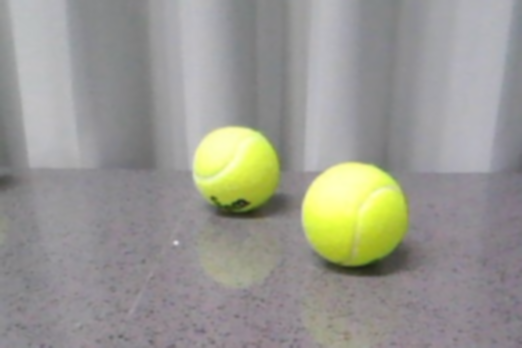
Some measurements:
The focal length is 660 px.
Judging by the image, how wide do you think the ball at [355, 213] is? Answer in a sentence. The span of the ball at [355, 213] from edge to edge is 66 millimetres.
